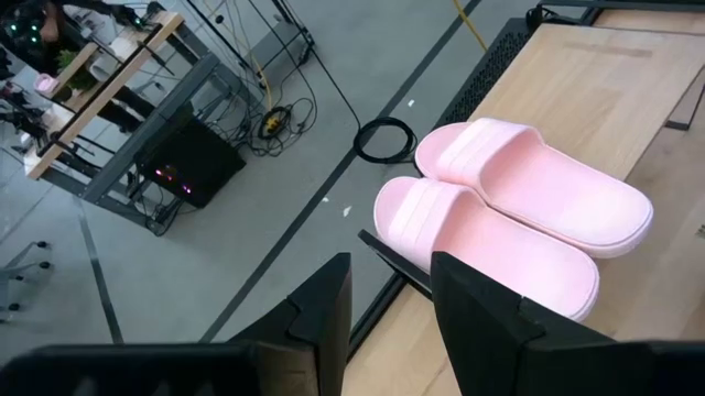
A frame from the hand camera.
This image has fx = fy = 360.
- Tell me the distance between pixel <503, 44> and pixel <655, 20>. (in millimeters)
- About 463 mm apart.
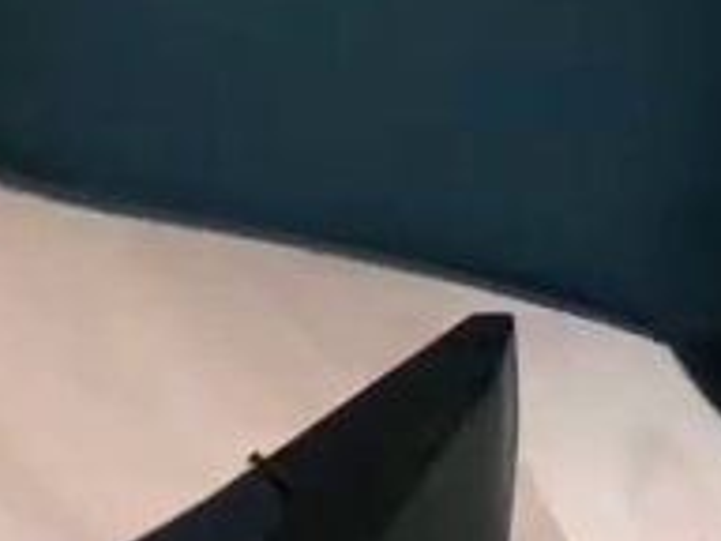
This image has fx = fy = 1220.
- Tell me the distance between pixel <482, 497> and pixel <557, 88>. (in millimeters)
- About 101 mm apart.
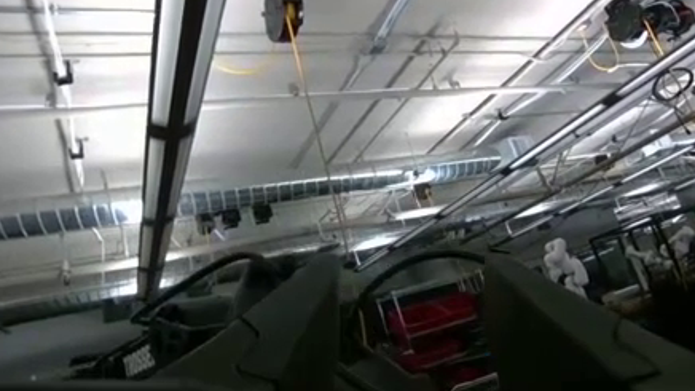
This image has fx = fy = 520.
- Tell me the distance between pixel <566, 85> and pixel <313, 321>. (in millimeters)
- About 4610 mm apart.
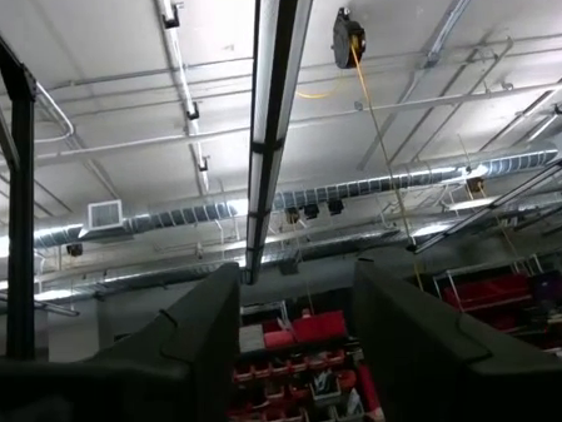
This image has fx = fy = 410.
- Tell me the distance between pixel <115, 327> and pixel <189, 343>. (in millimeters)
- About 5266 mm apart.
